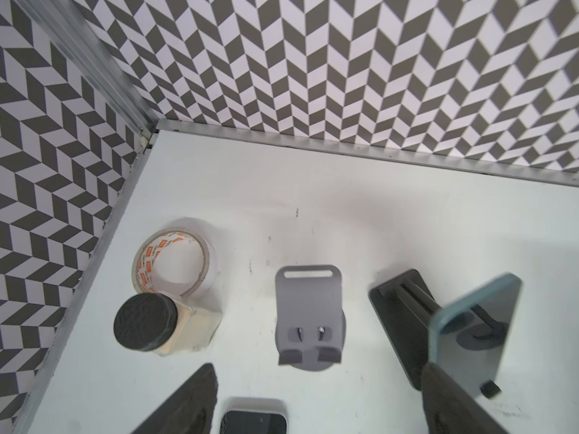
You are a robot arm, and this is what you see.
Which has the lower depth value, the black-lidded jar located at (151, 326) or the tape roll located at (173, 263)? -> The black-lidded jar
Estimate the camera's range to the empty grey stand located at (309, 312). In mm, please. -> 214mm
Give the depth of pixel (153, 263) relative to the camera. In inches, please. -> 13.1in
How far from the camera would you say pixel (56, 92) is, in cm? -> 35.1cm
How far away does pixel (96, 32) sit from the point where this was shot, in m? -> 0.355m
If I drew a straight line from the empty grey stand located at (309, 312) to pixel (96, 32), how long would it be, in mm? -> 414mm
